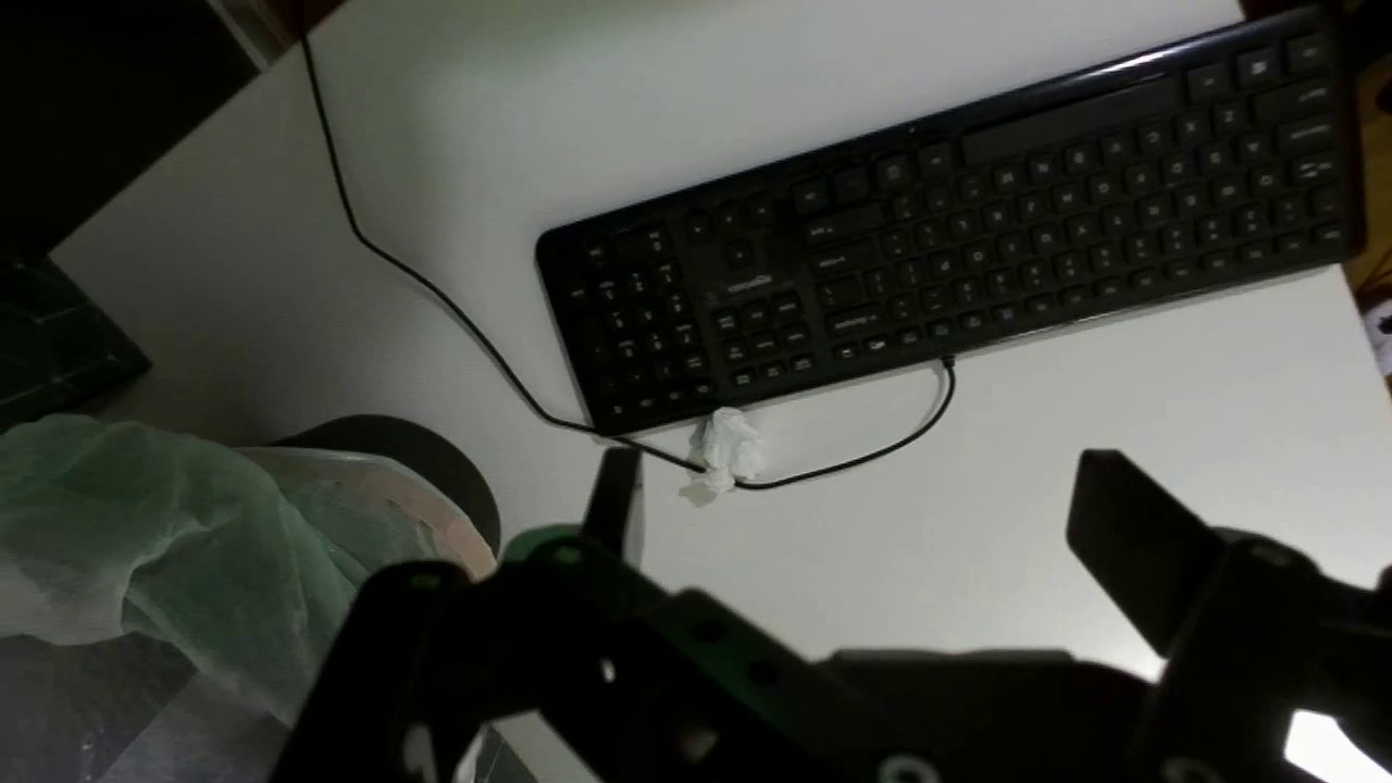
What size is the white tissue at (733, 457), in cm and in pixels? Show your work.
Actual span ≈ 5.0 cm
Endpoints: (731, 488), (737, 410)
Span in the image = sqrt((737 - 731)^2 + (488 - 410)^2) = 78 px
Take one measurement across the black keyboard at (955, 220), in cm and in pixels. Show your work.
Actual span ≈ 13.4 cm
Endpoints: (929, 116), (987, 344)
Span in the image = sqrt((987 - 929)^2 + (344 - 116)^2) = 235 px
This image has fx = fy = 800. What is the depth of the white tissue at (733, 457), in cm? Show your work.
Distance = focal length * actual span / span in the image = 800 * 5.0 / 78 = 51.3 cm
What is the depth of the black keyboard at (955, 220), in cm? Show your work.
Distance = focal length * actual span / span in the image = 800 * 13.4 / 235 = 45.6 cm
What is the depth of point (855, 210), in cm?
45.4
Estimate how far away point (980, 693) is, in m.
0.090
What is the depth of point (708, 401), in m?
0.502
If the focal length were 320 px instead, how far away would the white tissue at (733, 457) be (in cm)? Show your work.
Distance = focal length * actual span / span in the image = 320 * 5.0 / 78 = 20.5 cm
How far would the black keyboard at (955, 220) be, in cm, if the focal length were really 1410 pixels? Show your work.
Distance = focal length * actual span / span in the image = 1410 * 13.4 / 235 = 80.4 cm
